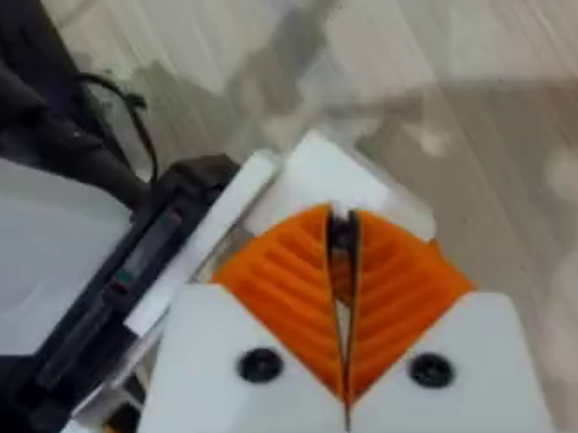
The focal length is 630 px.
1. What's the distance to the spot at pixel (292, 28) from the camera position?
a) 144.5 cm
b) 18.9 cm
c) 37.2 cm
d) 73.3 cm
c)
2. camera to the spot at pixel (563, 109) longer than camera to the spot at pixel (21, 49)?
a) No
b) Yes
a)
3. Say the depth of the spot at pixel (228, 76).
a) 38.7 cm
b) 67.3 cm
a)
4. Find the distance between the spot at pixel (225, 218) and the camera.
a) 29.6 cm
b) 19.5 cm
b)
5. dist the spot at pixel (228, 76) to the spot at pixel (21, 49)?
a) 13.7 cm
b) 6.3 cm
a)
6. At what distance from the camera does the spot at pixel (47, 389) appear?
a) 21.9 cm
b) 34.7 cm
a)
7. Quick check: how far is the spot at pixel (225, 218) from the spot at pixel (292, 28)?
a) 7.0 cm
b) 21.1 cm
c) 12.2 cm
b)
